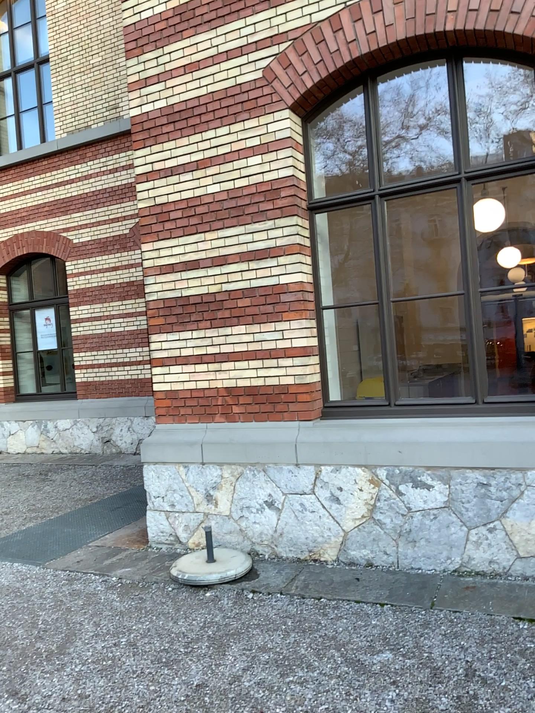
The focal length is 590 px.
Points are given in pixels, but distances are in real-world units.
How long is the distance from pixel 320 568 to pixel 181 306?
2.32 meters

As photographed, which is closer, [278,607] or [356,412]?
[278,607]

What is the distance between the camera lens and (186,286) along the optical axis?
488 centimetres

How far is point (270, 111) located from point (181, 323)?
1.81 metres

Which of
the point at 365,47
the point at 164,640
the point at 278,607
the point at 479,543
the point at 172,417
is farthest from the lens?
the point at 172,417

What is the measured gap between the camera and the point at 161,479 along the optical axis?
4953mm

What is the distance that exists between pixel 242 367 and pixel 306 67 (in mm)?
2308

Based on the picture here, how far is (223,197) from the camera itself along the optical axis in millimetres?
4691

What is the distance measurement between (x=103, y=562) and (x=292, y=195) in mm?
3196

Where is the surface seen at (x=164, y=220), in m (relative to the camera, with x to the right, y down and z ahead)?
(-0.86, -1.09, 4.99)

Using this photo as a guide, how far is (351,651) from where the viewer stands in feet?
9.84

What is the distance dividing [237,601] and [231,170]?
10.3ft

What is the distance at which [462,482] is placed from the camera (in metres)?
3.89

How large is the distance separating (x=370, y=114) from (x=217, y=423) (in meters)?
2.67

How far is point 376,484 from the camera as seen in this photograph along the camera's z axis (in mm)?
4133

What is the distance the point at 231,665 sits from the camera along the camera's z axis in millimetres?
2973

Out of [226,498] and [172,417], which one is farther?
[172,417]

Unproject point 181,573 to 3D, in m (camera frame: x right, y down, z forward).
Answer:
(-0.59, 1.56, 4.09)

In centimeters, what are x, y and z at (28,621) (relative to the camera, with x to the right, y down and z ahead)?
(-149, 171, 369)

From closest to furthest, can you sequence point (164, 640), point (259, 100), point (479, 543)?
point (164, 640) < point (479, 543) < point (259, 100)

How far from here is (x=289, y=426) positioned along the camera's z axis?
14.7 ft

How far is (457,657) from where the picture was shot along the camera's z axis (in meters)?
2.86

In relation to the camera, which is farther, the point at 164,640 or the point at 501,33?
the point at 501,33
